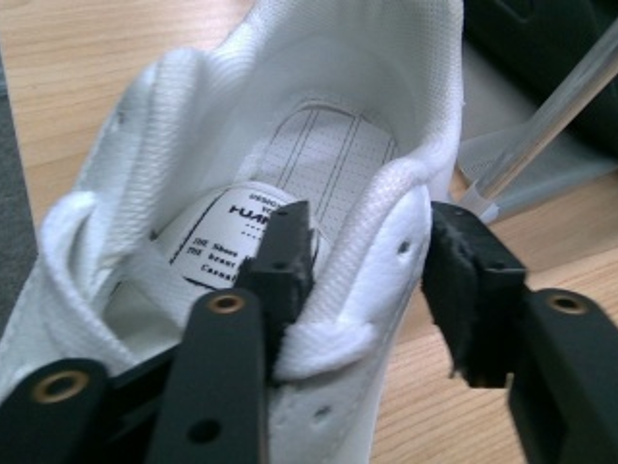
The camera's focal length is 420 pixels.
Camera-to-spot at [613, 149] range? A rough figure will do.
Maybe 22 centimetres.
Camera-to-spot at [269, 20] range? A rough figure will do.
Maybe 13 centimetres.
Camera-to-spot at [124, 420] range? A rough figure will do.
Maybe 6 centimetres.
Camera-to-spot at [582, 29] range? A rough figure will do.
Maybe 21 centimetres.
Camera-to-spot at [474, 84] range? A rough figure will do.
Maybe 24 centimetres.
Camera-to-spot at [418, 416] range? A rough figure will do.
Maybe 15 centimetres.
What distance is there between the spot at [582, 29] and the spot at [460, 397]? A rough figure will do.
About 19 centimetres, straight-line.
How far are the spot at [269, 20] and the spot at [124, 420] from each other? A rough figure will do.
Somewhere around 11 centimetres.
